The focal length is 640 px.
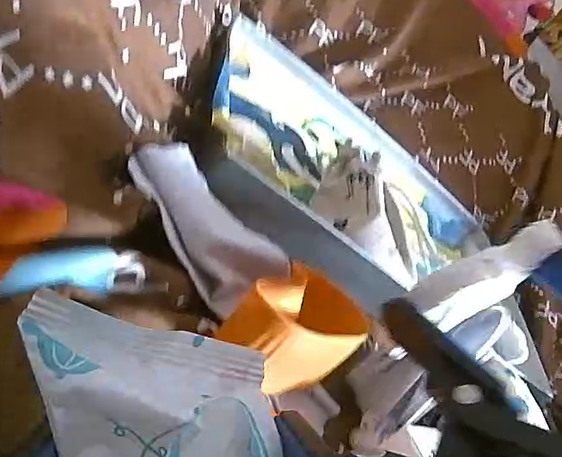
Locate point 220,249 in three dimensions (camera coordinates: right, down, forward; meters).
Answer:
(-0.026, 0.009, 0.282)

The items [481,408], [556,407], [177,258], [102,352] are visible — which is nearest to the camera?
[102,352]

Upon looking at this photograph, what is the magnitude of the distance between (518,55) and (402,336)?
2.784 feet

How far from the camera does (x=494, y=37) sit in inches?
34.43

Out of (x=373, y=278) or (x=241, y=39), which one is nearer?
(x=373, y=278)

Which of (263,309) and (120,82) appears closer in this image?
(263,309)

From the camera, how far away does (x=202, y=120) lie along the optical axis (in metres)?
0.38

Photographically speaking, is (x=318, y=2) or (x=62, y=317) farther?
(x=318, y=2)

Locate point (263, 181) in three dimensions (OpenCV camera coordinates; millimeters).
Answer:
(-10, -26, 364)

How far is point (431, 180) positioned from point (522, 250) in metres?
0.47

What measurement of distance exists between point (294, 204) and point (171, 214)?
10.9 cm

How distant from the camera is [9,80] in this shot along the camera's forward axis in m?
0.23

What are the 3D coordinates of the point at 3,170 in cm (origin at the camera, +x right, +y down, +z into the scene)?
(-10.2, -2.3, 22.4)

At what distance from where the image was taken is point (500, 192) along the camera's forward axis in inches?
30.46

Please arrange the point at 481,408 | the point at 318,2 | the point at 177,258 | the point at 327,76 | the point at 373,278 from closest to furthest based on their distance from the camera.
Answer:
the point at 481,408, the point at 177,258, the point at 373,278, the point at 327,76, the point at 318,2

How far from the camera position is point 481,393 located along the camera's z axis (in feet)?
0.55

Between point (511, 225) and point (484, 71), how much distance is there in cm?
22.5

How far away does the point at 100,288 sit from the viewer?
22.4cm

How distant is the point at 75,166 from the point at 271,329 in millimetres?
105

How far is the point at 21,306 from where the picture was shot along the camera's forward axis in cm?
18.9

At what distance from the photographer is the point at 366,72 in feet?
2.25

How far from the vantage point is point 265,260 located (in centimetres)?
29.1

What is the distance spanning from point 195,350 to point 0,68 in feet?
0.48
